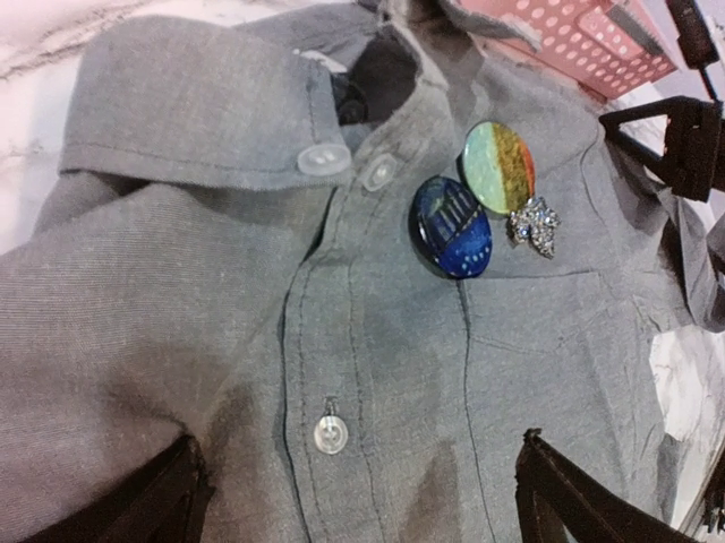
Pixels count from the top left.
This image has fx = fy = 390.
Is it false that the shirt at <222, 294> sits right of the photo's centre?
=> yes
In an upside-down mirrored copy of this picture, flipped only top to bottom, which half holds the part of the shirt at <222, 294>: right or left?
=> left
